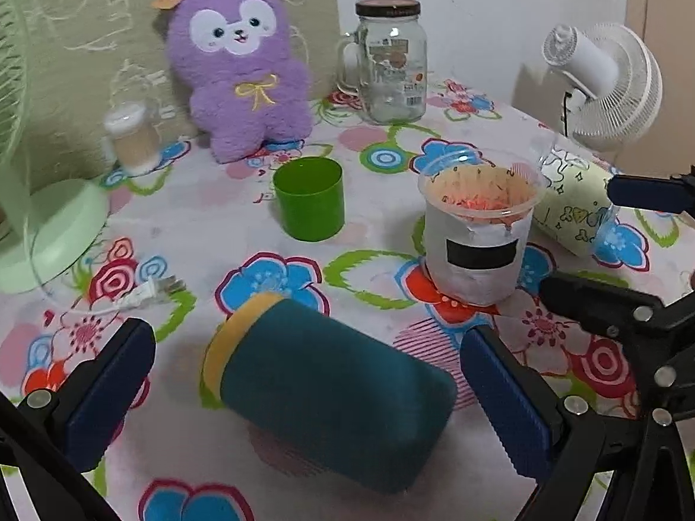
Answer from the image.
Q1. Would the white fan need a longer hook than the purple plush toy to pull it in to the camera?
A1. yes

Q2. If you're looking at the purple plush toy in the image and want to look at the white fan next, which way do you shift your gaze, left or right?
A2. right

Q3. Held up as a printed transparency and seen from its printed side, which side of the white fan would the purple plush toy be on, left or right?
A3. left

